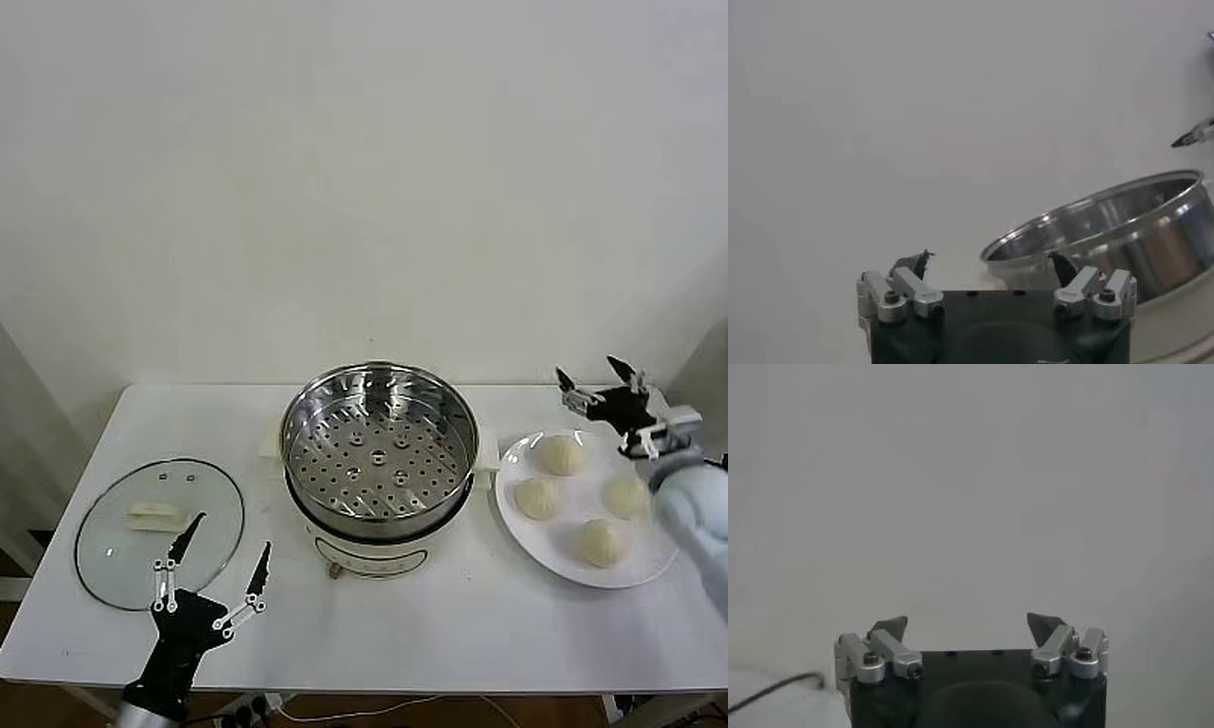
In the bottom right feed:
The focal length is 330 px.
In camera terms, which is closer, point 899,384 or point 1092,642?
point 1092,642

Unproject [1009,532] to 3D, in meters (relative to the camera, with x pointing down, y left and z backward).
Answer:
(-0.017, -0.049, -0.424)

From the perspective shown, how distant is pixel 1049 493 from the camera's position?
41.1cm

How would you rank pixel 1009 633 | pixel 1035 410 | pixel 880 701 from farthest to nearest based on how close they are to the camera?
pixel 1009 633 → pixel 1035 410 → pixel 880 701

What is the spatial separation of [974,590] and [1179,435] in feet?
1.015

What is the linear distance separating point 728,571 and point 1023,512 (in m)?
0.440

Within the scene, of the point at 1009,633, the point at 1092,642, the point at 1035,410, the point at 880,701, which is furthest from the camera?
the point at 1009,633

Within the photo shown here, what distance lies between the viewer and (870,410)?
406 mm

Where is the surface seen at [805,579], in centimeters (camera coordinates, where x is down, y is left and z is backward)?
(4.8, 23.9, -45.9)

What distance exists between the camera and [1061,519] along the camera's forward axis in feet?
1.366

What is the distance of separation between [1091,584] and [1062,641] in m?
0.284

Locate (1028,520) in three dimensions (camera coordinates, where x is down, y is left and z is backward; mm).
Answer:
(-32, -73, -419)

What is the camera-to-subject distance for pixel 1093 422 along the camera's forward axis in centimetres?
39.1

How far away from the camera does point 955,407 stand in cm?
39.9

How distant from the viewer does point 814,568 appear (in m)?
0.455

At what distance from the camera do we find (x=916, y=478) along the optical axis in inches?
16.51

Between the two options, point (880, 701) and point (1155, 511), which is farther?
point (1155, 511)

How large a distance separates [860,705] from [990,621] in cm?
32.9

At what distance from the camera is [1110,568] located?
1.386ft

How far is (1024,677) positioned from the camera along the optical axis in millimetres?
144

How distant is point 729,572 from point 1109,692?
0.576m

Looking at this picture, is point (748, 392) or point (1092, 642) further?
point (748, 392)

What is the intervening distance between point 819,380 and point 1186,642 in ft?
1.902
